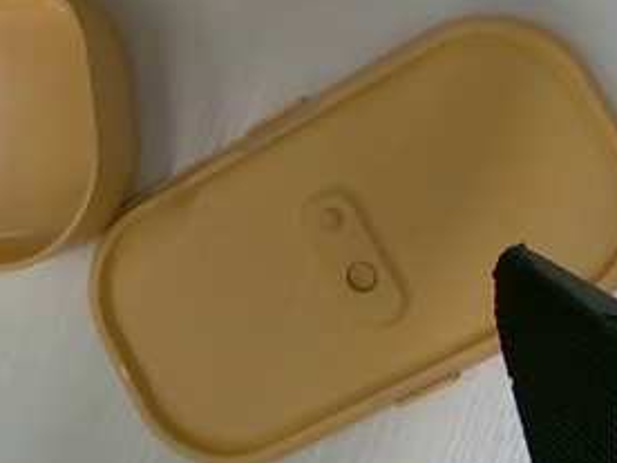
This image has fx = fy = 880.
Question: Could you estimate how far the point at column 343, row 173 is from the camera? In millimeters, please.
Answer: 289 mm

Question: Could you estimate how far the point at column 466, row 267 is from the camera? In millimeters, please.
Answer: 284 mm

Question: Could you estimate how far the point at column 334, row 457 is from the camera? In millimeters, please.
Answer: 306 mm

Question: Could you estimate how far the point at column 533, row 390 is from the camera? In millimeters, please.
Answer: 136 mm

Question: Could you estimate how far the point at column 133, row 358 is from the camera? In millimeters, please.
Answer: 308 mm

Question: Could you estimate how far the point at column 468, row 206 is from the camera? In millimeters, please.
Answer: 282 mm

